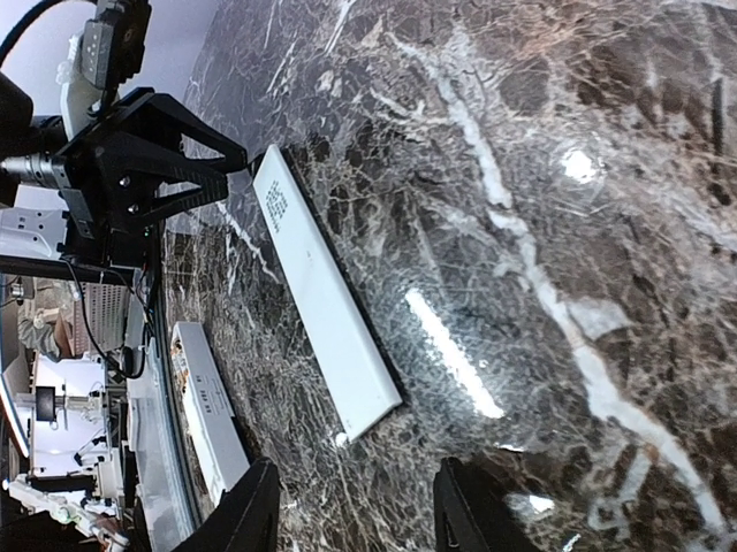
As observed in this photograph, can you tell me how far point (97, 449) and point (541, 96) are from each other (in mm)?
4089

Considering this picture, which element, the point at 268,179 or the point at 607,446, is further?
the point at 268,179

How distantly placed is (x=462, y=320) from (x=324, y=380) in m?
0.07

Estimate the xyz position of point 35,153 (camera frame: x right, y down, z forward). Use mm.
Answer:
(-223, -85, 200)

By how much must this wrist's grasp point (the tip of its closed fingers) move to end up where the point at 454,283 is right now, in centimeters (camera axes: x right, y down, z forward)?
(2.5, -5.0, 0.9)

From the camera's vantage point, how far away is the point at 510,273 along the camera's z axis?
89 millimetres

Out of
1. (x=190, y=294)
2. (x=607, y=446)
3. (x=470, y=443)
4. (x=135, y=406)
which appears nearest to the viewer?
(x=607, y=446)

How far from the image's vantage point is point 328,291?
145 mm

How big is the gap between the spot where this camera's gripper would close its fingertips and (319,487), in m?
0.06

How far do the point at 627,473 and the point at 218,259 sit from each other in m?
0.27

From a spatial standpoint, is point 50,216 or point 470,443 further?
point 50,216

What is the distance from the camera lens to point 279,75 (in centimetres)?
22.0

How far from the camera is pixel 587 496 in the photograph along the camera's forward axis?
0.07 m

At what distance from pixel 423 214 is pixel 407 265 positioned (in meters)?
0.02

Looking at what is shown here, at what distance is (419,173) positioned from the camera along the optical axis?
11.6 cm

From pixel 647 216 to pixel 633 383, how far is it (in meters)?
0.03

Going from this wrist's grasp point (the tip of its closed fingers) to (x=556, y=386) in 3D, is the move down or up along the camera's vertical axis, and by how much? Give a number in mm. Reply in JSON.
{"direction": "up", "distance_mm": 28}

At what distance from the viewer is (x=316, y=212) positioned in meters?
0.16

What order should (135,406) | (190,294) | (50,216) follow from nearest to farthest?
1. (190,294)
2. (50,216)
3. (135,406)

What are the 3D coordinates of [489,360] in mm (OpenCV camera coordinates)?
(32, 20, 91)

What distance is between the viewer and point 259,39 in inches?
10.64

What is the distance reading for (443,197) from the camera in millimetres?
108

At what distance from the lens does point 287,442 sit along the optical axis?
167 millimetres

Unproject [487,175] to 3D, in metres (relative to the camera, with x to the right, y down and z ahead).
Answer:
(0.034, -0.026, 0.096)

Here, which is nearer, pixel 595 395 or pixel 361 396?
pixel 595 395

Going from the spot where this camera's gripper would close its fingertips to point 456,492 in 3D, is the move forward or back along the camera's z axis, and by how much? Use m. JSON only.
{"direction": "back", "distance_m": 0.017}

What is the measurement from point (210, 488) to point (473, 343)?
0.576 ft
